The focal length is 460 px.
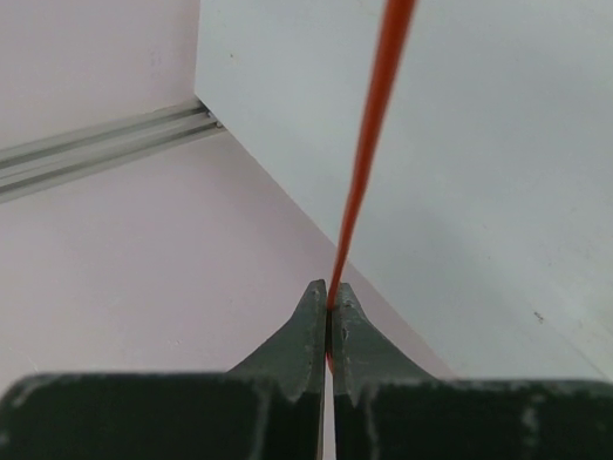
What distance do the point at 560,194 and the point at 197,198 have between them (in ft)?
1.07

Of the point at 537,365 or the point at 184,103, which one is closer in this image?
the point at 537,365

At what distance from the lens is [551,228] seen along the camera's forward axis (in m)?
0.24

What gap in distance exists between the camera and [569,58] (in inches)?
8.01

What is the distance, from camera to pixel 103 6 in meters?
0.37

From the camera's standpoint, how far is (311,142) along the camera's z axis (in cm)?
37.2

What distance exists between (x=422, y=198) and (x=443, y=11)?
11.6cm

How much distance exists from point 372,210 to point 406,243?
0.04 meters

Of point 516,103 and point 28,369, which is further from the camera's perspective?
point 28,369

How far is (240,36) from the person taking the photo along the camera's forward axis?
386mm

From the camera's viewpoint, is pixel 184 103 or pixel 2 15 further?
pixel 184 103

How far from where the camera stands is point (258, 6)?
35.4 cm

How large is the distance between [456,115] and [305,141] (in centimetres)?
14.6

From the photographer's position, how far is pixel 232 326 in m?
0.39

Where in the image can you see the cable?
[377, 102]

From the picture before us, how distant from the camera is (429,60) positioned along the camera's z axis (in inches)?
10.24

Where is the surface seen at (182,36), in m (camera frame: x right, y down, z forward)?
(-0.115, -0.180, 0.435)

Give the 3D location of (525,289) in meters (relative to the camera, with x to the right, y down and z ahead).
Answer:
(0.134, 0.036, 0.271)
